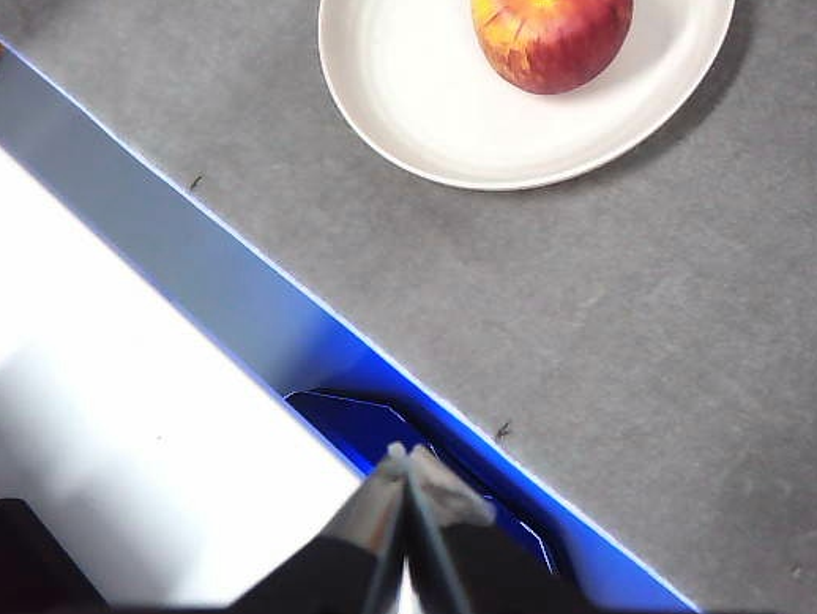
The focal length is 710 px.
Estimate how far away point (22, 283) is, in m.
0.41
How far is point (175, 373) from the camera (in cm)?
37.0
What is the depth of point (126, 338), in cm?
38.1
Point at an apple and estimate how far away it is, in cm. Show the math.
Position in the image: (551, 14)
Edge pixels: (473, 25), (628, 25)
Apparent size = 628 − 473 = 155 px
Physical size ≈ 6.6 cm
Distance = focal length × physical size / apparent size = 710 × 6.6 / 155 = 30.2 cm
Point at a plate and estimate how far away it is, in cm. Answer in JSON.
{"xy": [412, 81], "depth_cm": 37.5}
